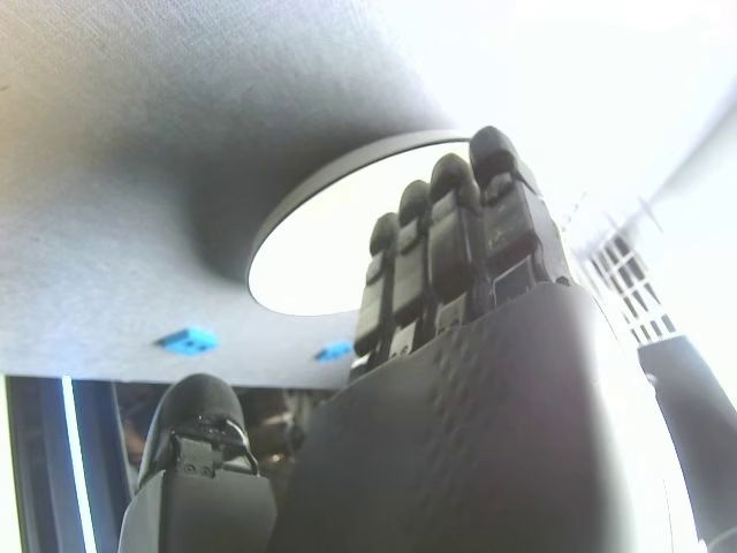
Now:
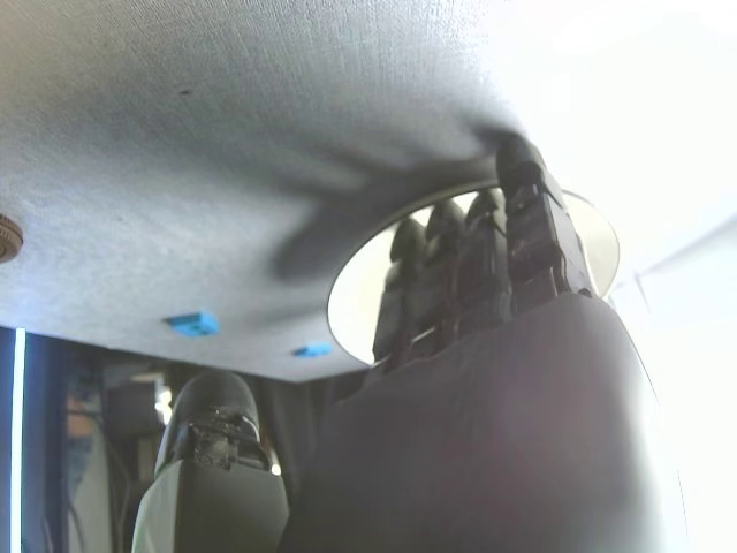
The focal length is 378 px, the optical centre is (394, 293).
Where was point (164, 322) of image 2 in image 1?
[157, 344]
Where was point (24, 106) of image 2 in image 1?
out of view
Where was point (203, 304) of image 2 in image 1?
[185, 319]
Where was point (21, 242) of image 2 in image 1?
out of view
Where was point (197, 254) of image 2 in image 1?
[137, 262]
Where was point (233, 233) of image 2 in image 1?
[156, 231]
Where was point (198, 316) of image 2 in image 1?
[186, 331]
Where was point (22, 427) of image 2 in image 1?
[83, 475]
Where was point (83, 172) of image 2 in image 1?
out of view
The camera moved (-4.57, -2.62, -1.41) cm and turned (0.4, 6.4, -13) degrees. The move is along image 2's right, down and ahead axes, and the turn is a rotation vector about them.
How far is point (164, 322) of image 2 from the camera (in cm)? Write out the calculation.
In image 1: (157, 344)
Lens distortion: small
With the camera's turn undone = (157, 344) rotated by (-0.4, -6.4, 13) degrees = (87, 287)
Shift in x = 87 - 164 = -77 px
Pixels from centre = 87 - 394 = -307 px
Depth = (focal length · move right - pixels from centre · move ahead) / shift = (378 · (-4.57) - (-307) · (-1.41)) / (-77) = (-1727.46 - 432.87) / (-77) = -2160.33 / (-77) = 28.1 cm
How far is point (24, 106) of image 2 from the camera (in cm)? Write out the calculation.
In image 1: out of view, so can't triangulate
Depth by eye ≈ 9.6 cm
